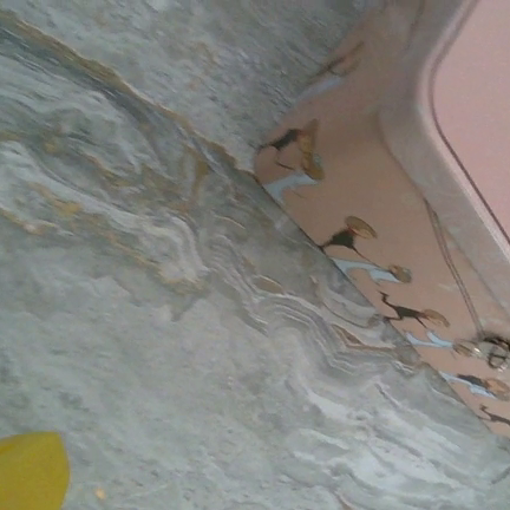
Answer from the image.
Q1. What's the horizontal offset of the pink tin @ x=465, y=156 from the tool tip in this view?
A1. The left/right gap between the gripper fingers and the pink tin measures 48 millimeters to the right.

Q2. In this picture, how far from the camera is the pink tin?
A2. The distance between the lens and the pink tin is 130 millimeters.

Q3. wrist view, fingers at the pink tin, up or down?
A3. Aiming the end effector at the pink tin requires, in the camera image, a move up.

